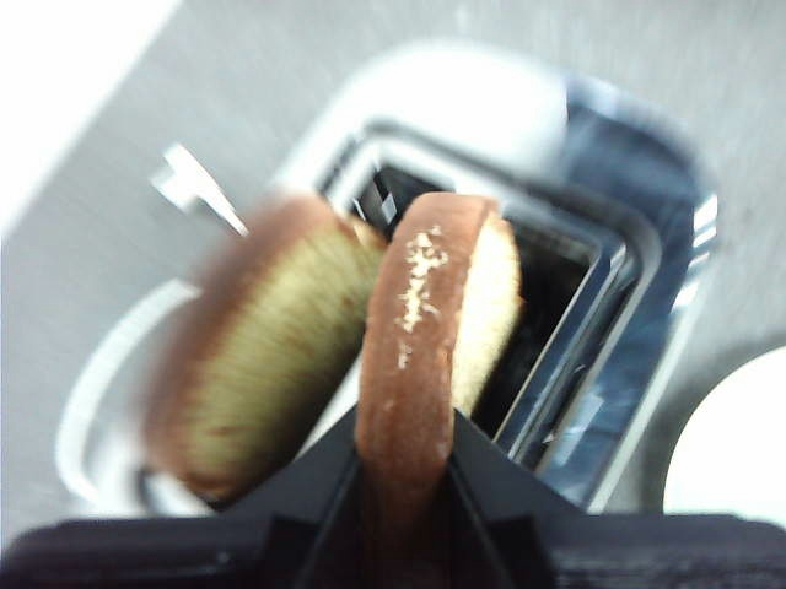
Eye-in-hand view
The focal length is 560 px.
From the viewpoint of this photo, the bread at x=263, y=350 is 18.0 centimeters away.
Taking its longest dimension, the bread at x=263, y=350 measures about 10.0 centimeters.
